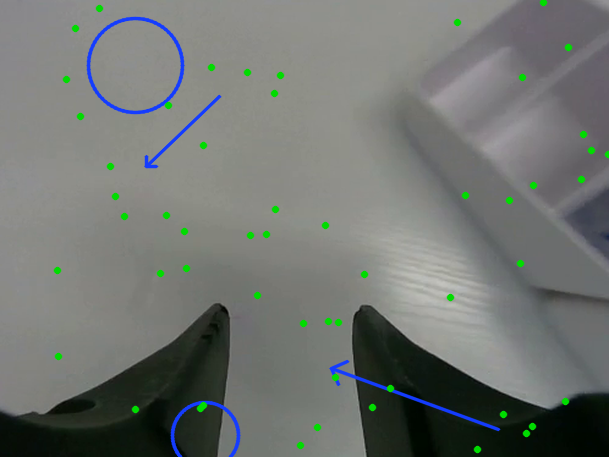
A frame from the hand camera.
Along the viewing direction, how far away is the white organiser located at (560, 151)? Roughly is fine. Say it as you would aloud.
Thirty centimetres
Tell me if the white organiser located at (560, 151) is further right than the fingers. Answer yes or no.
Yes
